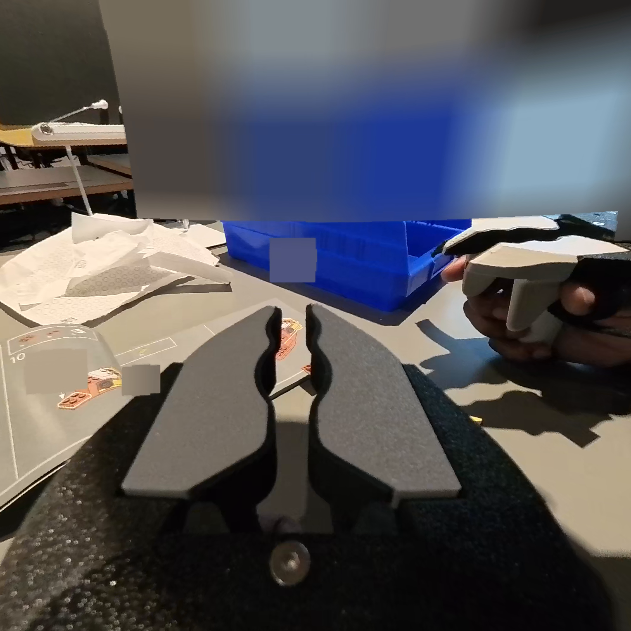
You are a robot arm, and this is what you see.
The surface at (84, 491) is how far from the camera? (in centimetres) ~5.7 centimetres
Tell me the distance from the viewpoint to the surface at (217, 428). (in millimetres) ~72 millimetres
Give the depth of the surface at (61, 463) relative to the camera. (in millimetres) ~153 millimetres
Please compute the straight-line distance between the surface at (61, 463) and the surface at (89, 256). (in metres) ~0.272 metres
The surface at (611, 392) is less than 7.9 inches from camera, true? no
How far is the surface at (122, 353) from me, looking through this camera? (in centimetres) ~27.8 centimetres
